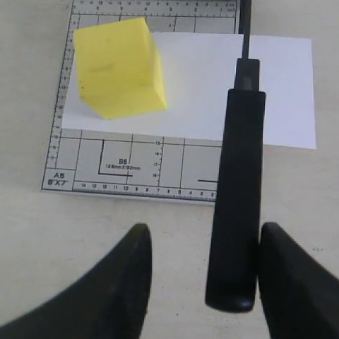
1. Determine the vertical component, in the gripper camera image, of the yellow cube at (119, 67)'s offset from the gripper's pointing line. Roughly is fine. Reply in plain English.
Looking through the wrist camera, the vertical separation between the gripper's forward line and the yellow cube at (119, 67) is 39 mm up.
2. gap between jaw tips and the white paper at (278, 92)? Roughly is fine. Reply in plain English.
The white paper at (278, 92) is located 247 mm from the end effector's fingertips.
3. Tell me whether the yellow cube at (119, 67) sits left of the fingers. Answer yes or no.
Yes.
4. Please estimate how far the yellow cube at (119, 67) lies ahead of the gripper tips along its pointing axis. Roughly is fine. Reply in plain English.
The remaining forward travel before the fingers are even with the yellow cube at (119, 67) is 187 mm.
